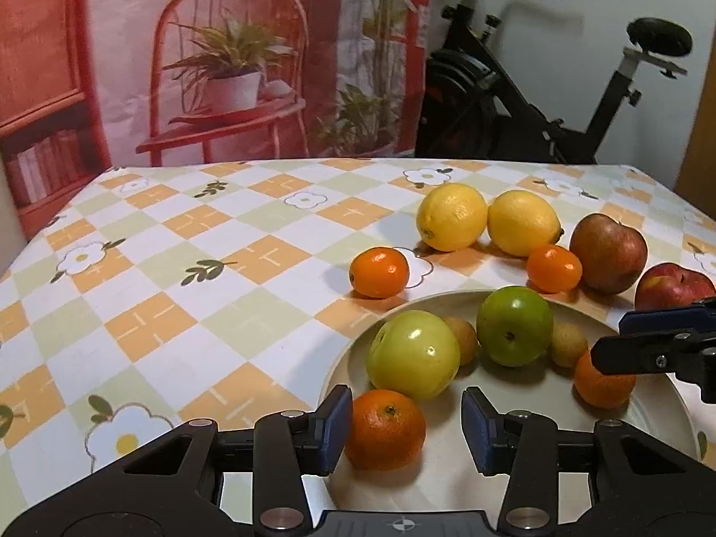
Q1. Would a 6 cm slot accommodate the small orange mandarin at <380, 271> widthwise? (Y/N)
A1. Y

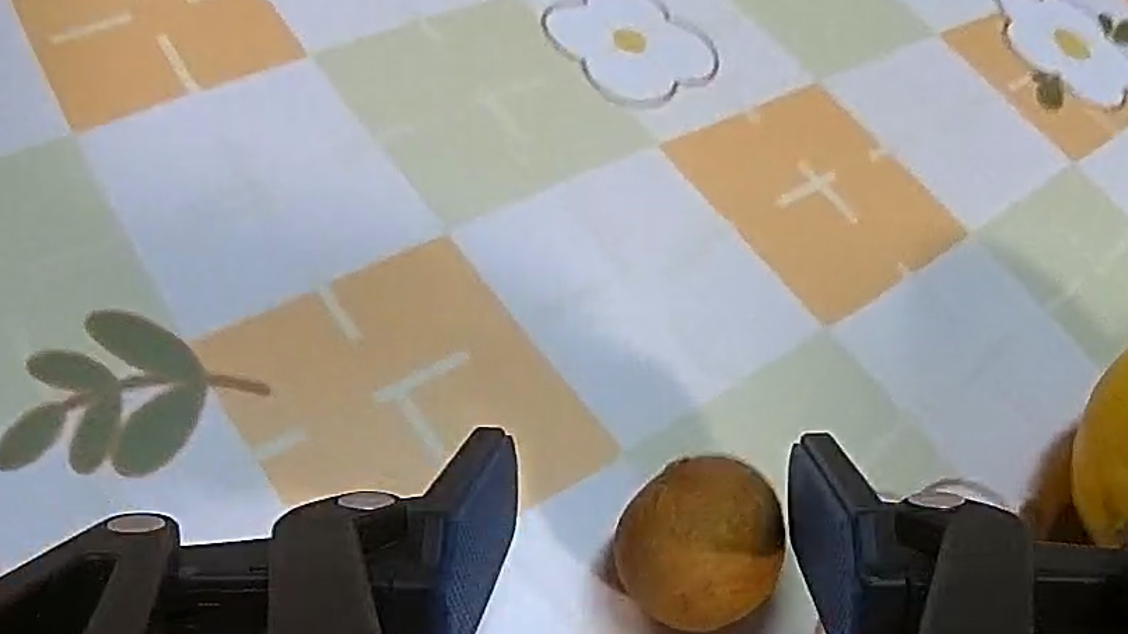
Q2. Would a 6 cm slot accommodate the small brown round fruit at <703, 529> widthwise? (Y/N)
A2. Y

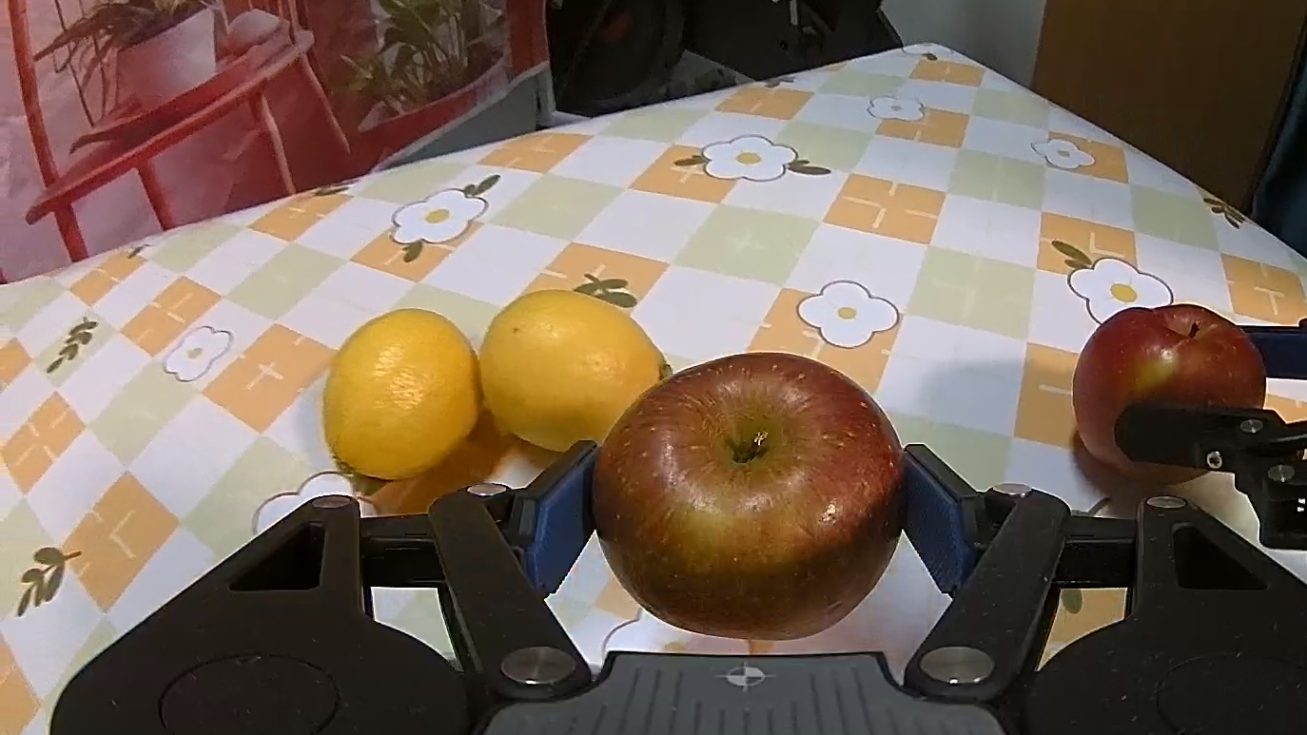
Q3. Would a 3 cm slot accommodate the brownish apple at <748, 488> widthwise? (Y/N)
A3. N

